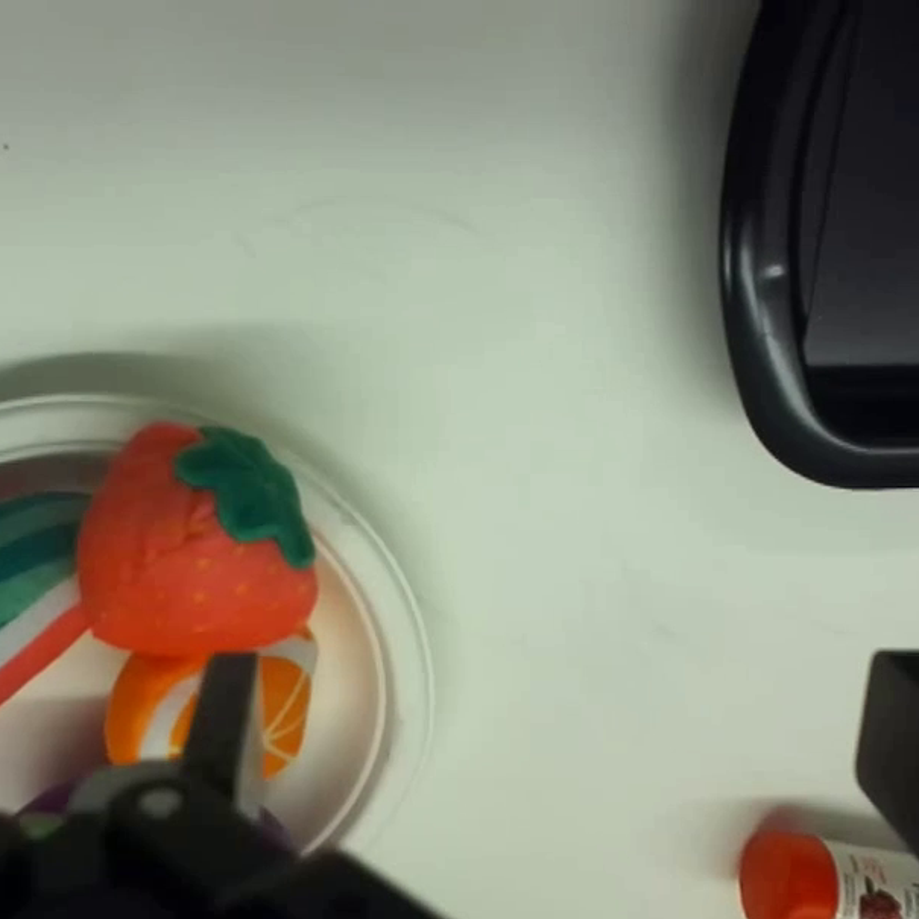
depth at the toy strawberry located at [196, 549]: 240 millimeters
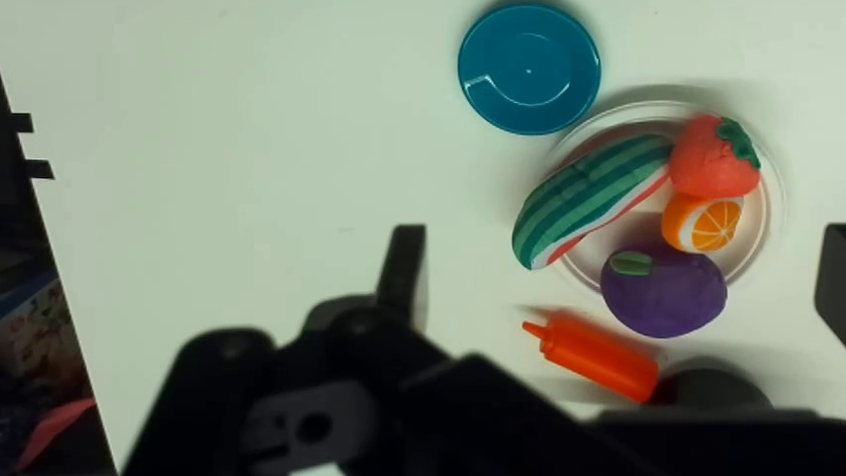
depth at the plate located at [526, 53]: 507 millimeters
